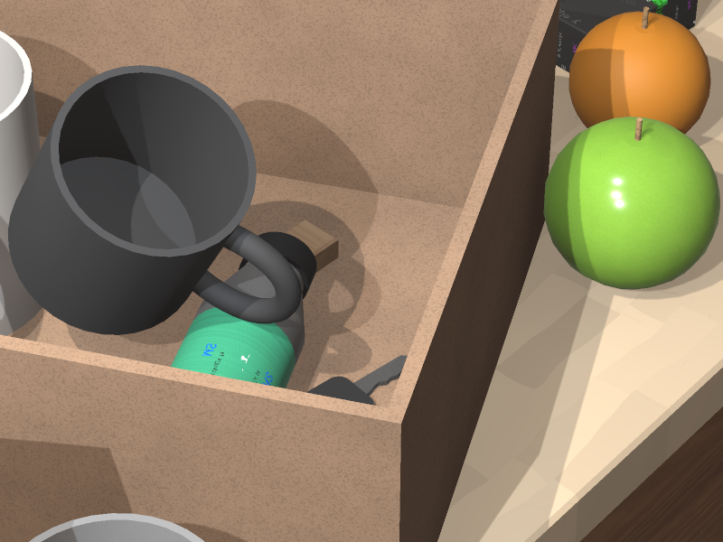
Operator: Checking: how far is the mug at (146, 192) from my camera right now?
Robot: 96.0 cm.
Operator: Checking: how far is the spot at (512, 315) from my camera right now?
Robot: 100.7 cm.
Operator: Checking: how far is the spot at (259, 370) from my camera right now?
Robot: 92.3 cm.
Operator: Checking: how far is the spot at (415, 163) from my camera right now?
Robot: 104.8 cm.
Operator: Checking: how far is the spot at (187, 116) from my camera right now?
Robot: 91.9 cm.
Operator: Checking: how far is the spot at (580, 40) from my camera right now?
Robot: 112.0 cm.
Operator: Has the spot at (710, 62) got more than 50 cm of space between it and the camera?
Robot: Yes
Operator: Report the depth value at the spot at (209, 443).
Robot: 82.0 cm or so.
